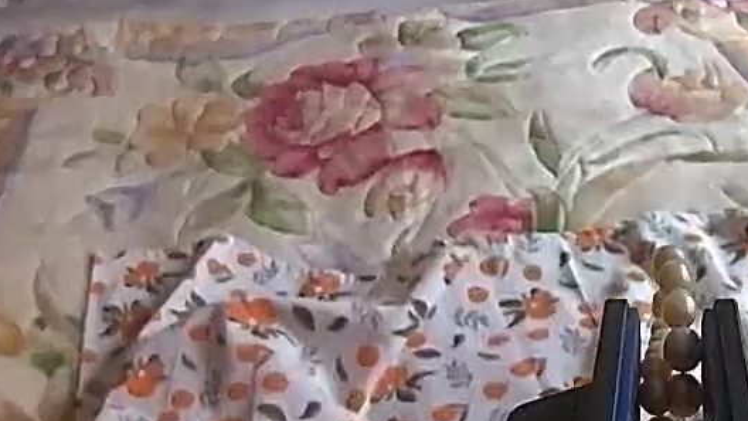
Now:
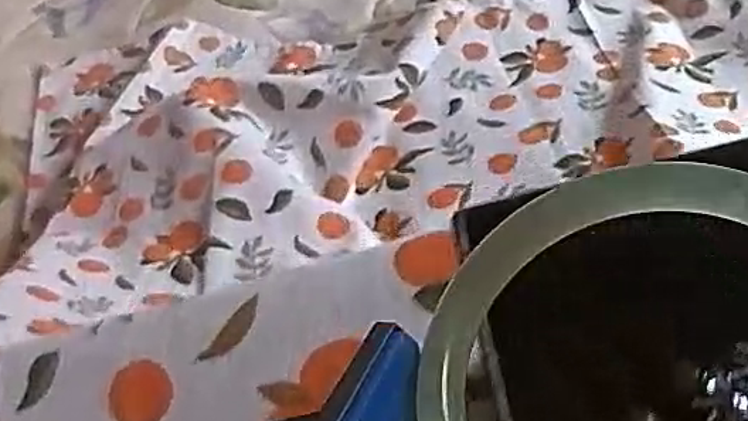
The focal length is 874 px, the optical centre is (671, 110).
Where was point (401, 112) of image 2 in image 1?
[412, 340]
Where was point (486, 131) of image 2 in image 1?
[483, 362]
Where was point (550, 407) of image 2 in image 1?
out of view
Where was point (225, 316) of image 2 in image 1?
out of view
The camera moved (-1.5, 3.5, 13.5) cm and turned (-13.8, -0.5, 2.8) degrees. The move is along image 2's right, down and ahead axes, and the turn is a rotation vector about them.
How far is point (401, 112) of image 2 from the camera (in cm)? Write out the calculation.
In image 1: (412, 340)
Lens distortion: too large to triangulate
Depth by eye ≈ 63.7 cm
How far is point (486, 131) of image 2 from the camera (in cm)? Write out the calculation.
In image 1: (483, 362)
Lens distortion: too large to triangulate
Depth by eye ≈ 64.2 cm
